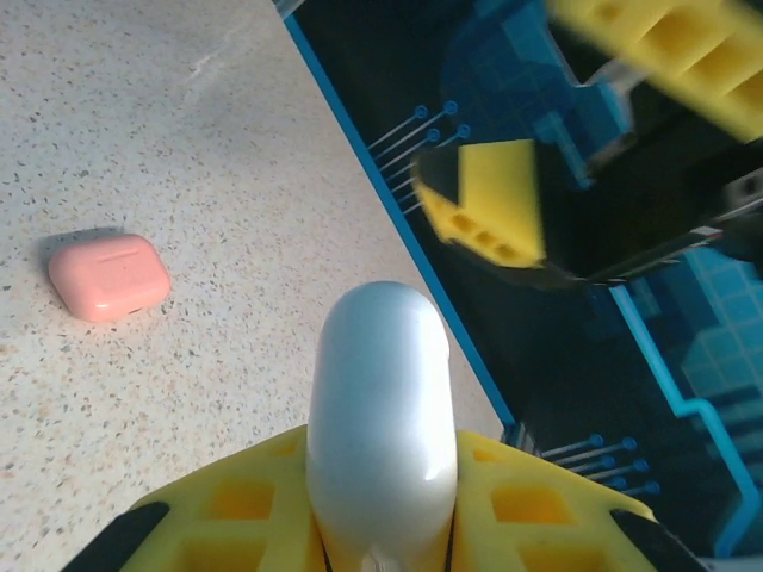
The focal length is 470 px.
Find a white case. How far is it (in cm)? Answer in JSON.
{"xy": [382, 411], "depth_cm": 5.8}
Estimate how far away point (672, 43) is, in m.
0.10
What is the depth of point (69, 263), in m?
0.23
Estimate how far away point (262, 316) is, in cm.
35.6
